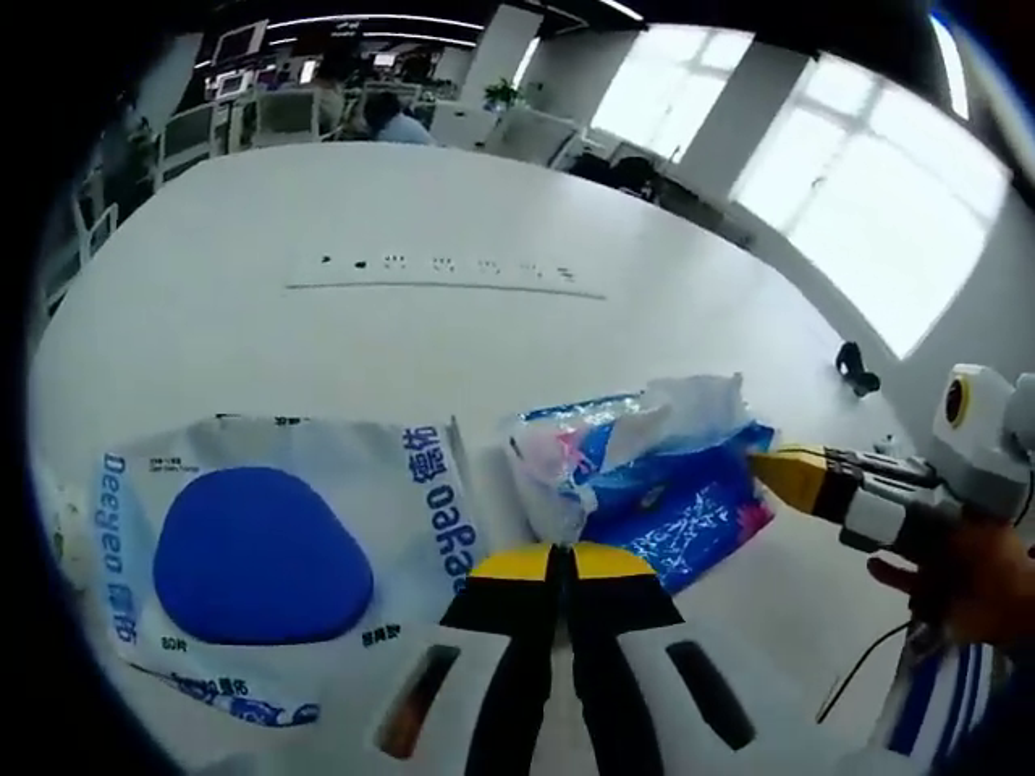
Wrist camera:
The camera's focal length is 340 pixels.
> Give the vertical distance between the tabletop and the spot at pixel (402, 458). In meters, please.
around 0.015 meters
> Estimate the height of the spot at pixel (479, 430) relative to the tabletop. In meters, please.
around 0.000 meters
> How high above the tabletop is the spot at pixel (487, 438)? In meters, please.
around 0.000 meters
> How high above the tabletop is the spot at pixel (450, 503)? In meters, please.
around 0.020 meters
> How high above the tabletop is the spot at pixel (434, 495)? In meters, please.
around 0.017 meters
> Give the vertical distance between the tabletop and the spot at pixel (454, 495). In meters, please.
around 0.021 meters
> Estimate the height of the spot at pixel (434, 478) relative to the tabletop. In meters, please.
around 0.018 meters
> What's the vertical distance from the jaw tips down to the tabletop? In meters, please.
around 0.032 meters
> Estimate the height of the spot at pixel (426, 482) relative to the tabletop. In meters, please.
around 0.016 meters
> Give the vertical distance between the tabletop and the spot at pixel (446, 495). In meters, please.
around 0.019 meters
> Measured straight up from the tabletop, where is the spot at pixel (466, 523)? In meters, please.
around 0.023 meters
